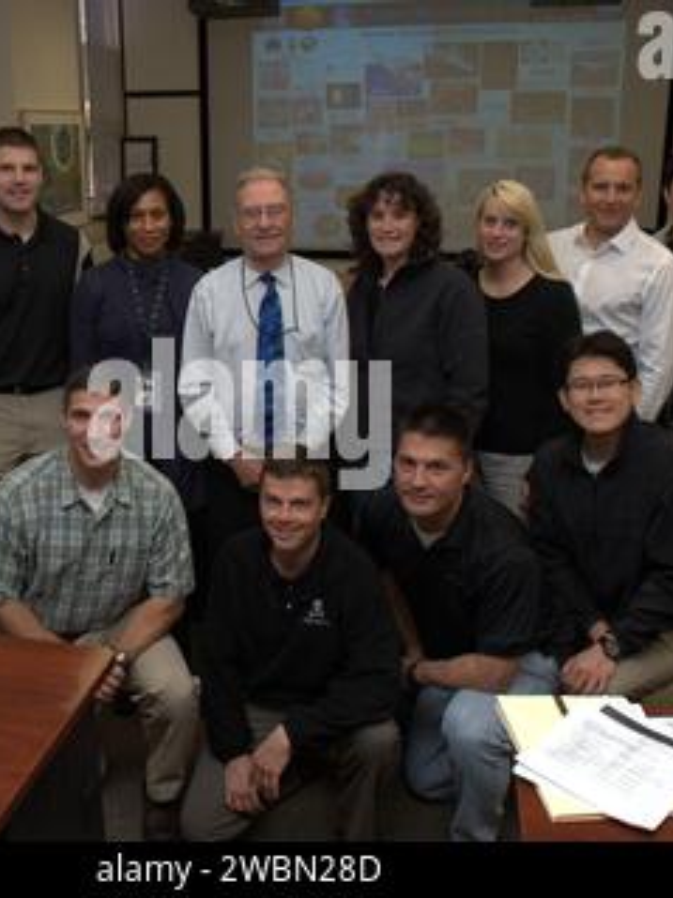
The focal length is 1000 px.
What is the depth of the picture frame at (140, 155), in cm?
734.0
